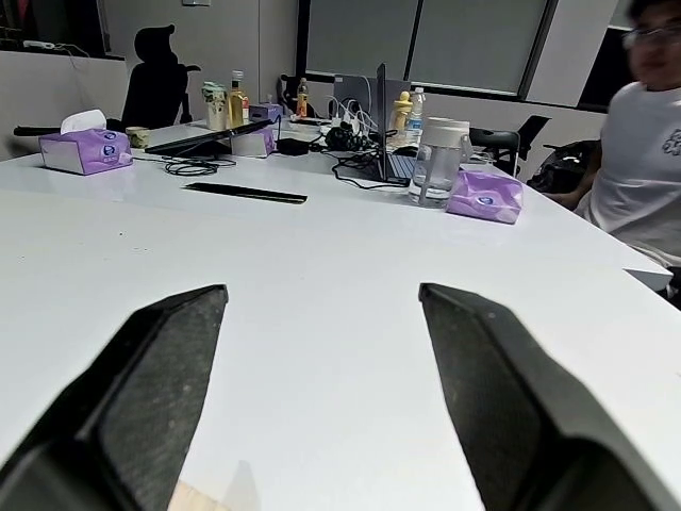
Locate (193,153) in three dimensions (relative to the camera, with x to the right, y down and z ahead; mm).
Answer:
(-341, -291, 785)

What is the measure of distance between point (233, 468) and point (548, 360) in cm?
17.5

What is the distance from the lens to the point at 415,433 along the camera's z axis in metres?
0.207

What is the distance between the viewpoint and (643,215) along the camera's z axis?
2.910 ft

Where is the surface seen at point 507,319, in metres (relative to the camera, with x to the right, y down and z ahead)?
(0.036, 0.010, 0.067)

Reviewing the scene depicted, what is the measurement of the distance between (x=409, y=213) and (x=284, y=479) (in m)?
0.495

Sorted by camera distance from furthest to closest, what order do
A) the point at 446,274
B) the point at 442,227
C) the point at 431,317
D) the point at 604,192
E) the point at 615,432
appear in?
the point at 604,192 > the point at 442,227 > the point at 446,274 > the point at 431,317 > the point at 615,432

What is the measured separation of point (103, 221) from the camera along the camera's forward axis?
41.5 centimetres

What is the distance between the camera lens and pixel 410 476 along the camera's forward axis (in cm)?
18.4

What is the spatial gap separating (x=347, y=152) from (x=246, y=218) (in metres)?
0.638

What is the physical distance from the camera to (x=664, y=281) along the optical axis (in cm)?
47.2

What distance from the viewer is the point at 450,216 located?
601 millimetres

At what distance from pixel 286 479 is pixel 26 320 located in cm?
24.1

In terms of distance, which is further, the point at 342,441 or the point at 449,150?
the point at 449,150

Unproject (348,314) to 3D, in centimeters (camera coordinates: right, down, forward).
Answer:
(1.4, 3.9, 30.6)

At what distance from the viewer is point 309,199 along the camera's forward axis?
1.948ft

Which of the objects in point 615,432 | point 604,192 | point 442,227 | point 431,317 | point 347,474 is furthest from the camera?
point 604,192

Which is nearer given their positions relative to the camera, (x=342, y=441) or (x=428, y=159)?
(x=342, y=441)

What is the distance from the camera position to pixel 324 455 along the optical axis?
0.189m

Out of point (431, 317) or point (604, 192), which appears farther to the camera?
point (604, 192)

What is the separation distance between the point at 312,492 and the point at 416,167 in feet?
1.919

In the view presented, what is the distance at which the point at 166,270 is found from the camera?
13.24 inches

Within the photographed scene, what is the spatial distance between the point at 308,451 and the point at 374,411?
0.052 metres
